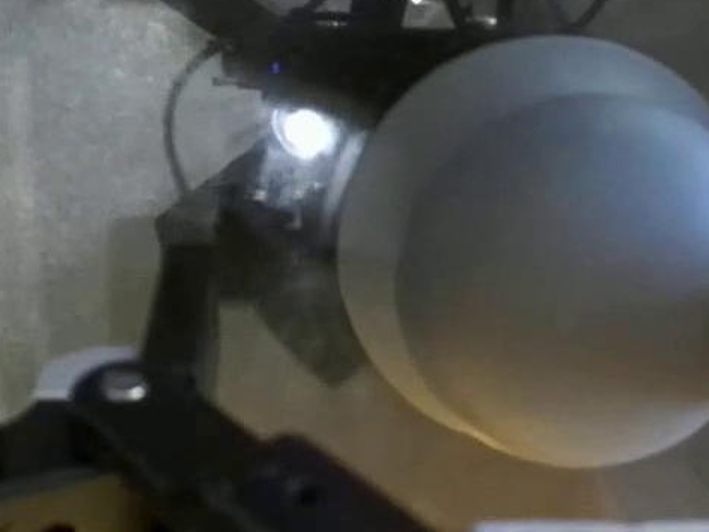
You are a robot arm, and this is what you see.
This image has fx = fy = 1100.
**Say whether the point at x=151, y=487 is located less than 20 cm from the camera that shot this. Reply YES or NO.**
YES

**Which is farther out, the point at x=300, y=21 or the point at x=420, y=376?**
The point at x=300, y=21

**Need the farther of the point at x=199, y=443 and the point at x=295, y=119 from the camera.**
The point at x=295, y=119

